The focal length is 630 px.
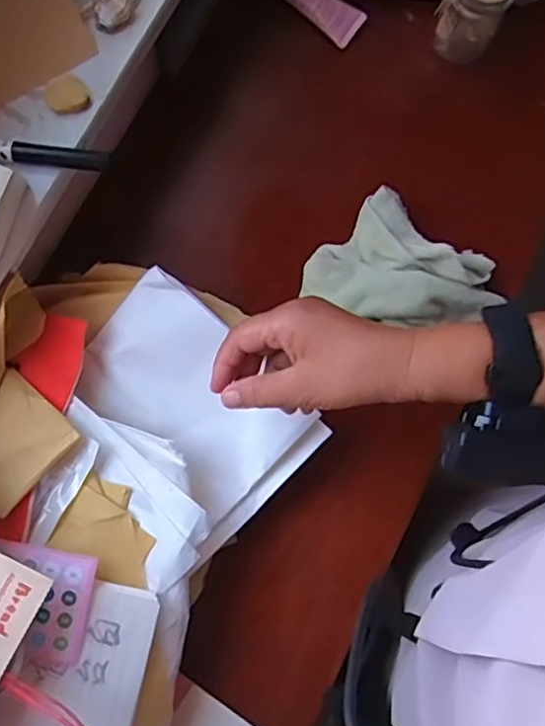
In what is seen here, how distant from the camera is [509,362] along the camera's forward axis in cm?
37.6

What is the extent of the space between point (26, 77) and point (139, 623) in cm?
40.0

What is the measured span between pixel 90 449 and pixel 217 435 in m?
0.103

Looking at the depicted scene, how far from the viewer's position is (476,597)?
31.9 centimetres

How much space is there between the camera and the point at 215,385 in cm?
42.4

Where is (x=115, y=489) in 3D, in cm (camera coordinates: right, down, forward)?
(-11.6, 9.4, 44.1)

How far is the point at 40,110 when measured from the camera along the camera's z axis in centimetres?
45.7

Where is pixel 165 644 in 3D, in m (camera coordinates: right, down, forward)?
(-0.078, 0.202, 0.429)

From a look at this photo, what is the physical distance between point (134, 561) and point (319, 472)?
0.173m

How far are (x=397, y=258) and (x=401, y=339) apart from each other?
0.615ft

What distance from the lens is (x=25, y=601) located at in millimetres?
374

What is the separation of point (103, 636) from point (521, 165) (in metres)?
1.399

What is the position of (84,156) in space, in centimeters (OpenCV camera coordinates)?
(-13.5, -14.3, 44.4)

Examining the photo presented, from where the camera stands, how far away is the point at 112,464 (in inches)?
17.70

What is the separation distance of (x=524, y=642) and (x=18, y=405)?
1.170ft

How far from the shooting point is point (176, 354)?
49.3 centimetres

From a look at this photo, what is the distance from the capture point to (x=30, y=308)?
0.477m

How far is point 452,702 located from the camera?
29.9cm
